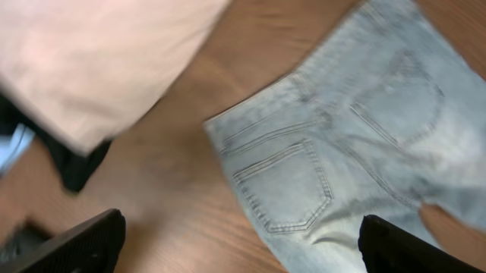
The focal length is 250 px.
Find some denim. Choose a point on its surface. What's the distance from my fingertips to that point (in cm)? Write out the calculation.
Where the fingertips would meet: pixel (241, 224), depth ≈ 9.5 cm
Denim: pixel (353, 143), depth ≈ 39.7 cm
Ahead = object depth - fingertip depth = 39.7 - 9.5 = 30.2 cm
Right of the fingertips ≈ 17.8 cm
Down from the fingertips ≈ -2.4 cm
Straight-line distance = √(ahead² + right² + down²) = √(30.2² + 17.8² + (-2.4)²) = 35.1 cm
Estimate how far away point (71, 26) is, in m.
0.338
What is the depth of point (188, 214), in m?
0.389
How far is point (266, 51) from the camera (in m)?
0.380
